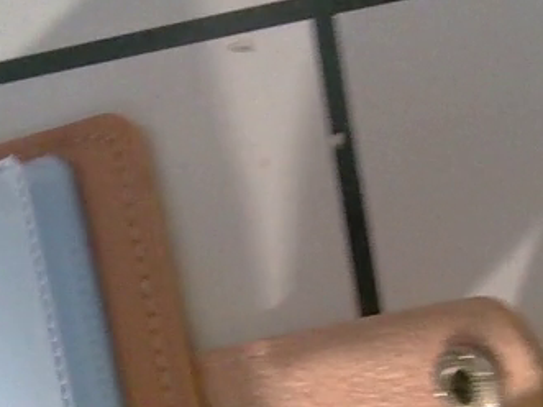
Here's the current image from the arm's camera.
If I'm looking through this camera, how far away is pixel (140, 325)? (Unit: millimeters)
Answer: ~103 mm.
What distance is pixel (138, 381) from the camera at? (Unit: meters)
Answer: ~0.102 m.
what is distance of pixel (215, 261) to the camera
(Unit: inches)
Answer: ~4.2 in.
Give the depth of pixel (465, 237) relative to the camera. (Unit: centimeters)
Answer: ~10.0 cm.
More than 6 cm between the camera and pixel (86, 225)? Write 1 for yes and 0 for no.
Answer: 1
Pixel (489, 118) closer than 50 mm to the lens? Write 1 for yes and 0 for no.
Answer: 0
